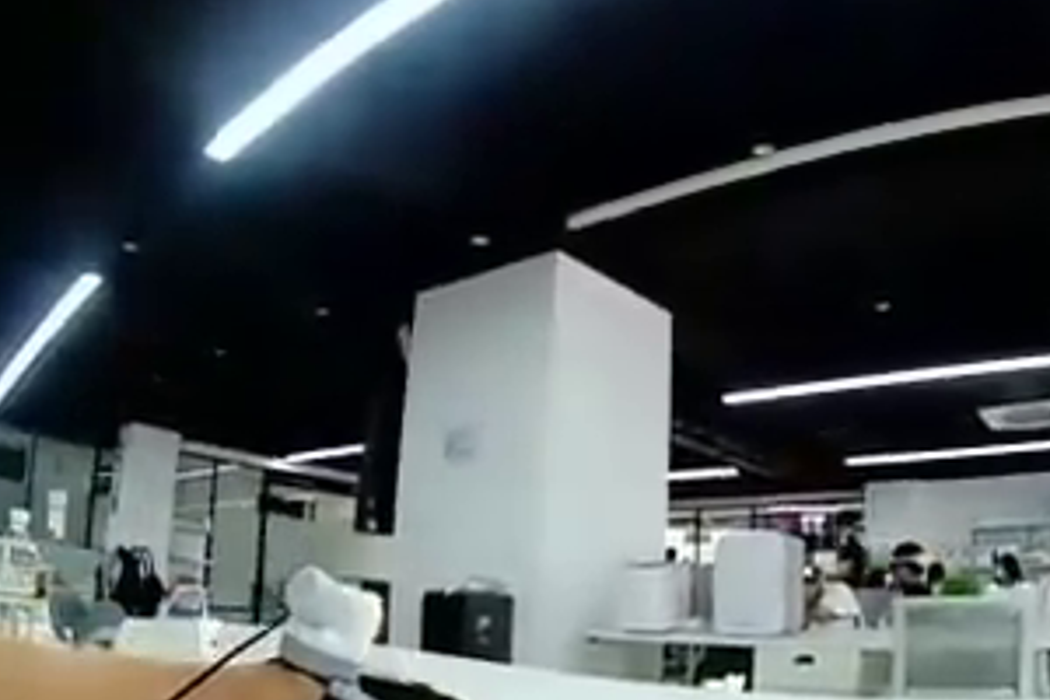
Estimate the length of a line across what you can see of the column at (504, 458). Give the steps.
Actual size ~ 145.4 cm
Edge pixels: (399, 451), (665, 469)
Apparent size = sqrt((665 - 399)**2 + (469 - 451)**2) = 267 px
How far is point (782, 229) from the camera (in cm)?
359.5
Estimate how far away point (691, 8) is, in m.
2.225
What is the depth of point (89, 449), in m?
5.654
